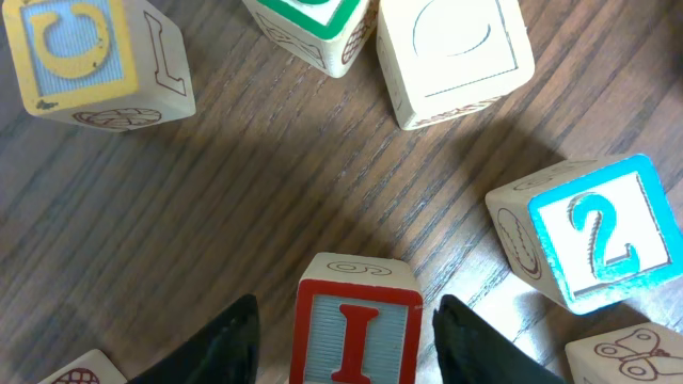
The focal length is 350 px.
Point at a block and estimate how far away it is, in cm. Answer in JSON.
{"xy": [359, 298], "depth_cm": 8.1}
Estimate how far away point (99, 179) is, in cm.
11.6
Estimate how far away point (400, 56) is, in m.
0.080
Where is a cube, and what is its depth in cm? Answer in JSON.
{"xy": [584, 220], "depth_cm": 7.9}
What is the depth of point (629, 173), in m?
0.078
